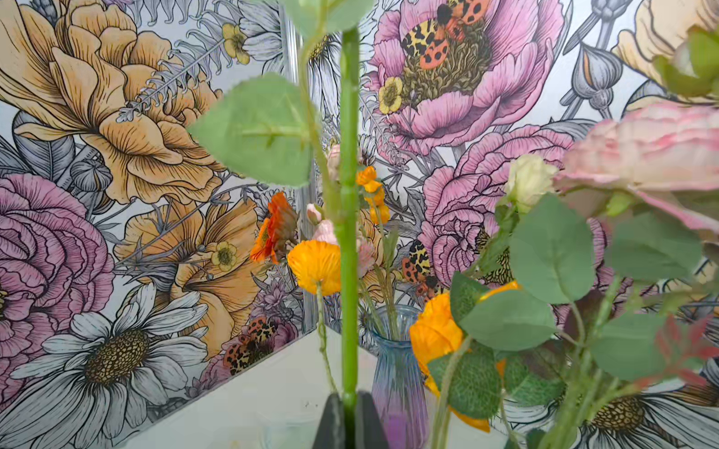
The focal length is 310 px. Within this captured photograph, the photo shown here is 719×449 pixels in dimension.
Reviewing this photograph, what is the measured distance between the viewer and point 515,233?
0.482 feet

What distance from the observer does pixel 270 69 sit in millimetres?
683

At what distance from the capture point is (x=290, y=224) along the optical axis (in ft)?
1.270

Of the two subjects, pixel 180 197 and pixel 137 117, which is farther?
pixel 180 197

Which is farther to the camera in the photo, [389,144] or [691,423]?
[389,144]

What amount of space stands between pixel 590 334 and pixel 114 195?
0.653 metres

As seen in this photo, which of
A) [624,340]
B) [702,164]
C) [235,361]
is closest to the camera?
[702,164]

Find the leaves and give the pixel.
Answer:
[253,132]

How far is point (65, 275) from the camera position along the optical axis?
18.93 inches

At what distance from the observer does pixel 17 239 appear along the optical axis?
436 mm

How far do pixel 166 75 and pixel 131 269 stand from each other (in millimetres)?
335

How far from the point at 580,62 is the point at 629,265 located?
36.1 cm

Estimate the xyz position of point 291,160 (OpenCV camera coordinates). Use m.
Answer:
(-0.021, -0.018, 0.092)

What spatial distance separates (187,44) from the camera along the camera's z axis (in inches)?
22.00

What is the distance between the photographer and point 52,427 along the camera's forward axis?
1.619 feet

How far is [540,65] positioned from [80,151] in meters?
0.692

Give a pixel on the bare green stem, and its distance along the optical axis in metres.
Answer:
(349, 230), 0.086 metres

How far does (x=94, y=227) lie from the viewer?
1.637 feet

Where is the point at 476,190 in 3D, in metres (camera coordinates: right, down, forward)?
(0.193, -0.051, 0.514)
